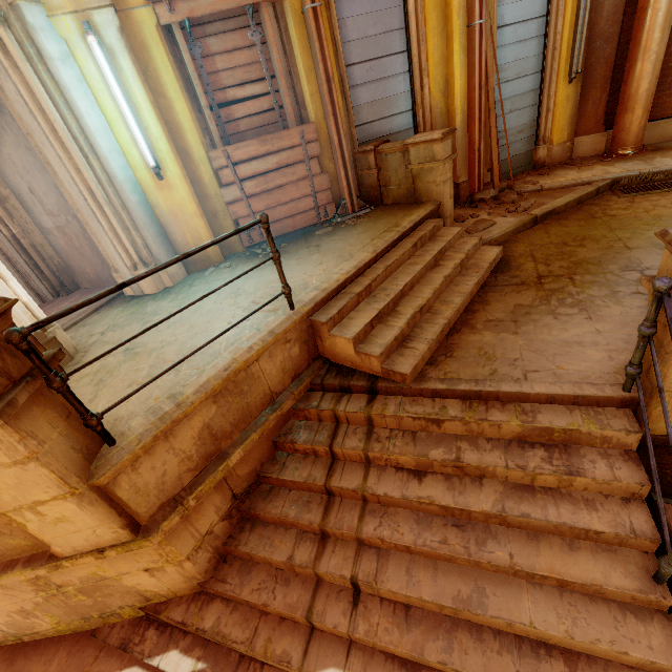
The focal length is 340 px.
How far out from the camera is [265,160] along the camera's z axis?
207 inches

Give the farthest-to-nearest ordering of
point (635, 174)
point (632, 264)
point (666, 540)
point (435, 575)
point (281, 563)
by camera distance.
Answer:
point (635, 174), point (632, 264), point (281, 563), point (435, 575), point (666, 540)

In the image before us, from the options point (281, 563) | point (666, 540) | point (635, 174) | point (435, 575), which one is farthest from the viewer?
point (635, 174)

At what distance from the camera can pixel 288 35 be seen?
188 inches

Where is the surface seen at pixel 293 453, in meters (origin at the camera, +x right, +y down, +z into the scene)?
(-0.45, 1.24, 3.55)

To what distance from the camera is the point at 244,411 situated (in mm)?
3160

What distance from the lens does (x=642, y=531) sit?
233cm

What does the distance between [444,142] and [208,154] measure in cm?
355

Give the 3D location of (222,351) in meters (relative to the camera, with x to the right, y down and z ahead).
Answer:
(-1.10, 0.15, 3.24)

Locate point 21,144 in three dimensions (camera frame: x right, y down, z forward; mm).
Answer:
(-4288, -2613, 4582)

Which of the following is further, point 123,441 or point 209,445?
point 209,445

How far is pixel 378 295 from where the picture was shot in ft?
13.0

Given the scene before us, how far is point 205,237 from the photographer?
5.26 meters

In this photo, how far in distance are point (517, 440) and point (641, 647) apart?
1364 mm

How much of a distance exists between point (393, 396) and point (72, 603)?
3559 mm

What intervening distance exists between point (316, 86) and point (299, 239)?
2.27 meters

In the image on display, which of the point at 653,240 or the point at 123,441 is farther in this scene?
the point at 653,240

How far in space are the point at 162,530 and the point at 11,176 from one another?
572 cm

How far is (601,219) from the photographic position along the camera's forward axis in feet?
17.0

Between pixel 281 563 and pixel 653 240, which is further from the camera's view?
pixel 653 240

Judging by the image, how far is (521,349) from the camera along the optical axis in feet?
10.8

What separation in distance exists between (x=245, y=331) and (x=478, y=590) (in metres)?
2.96

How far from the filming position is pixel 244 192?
533cm
